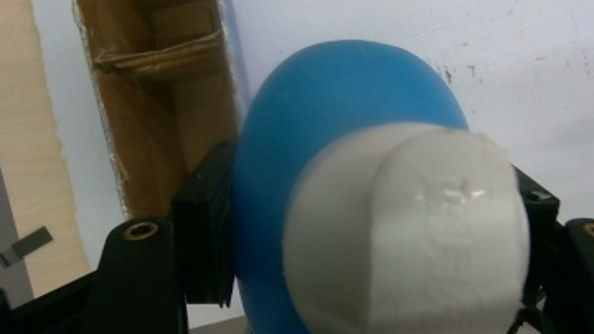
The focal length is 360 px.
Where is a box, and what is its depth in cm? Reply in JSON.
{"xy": [147, 2], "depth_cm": 40.1}
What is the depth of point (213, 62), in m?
0.357
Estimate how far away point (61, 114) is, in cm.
42.8
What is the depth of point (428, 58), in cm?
46.1
